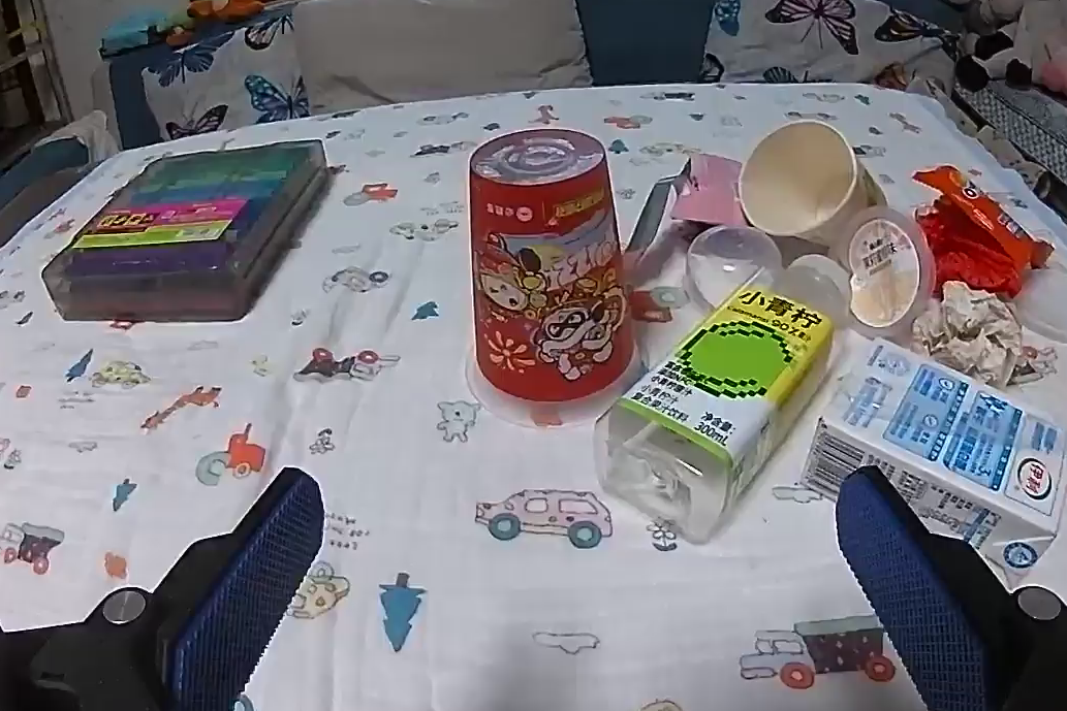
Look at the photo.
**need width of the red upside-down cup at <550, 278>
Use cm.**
6.5 cm.

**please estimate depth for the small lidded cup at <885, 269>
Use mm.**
309 mm.

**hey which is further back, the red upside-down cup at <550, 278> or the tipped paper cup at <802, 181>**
The tipped paper cup.

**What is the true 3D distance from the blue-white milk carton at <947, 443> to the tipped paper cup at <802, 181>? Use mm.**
181 mm.

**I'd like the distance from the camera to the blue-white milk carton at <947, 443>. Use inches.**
8.2 in.

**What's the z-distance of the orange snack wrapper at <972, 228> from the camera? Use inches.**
12.2 in.

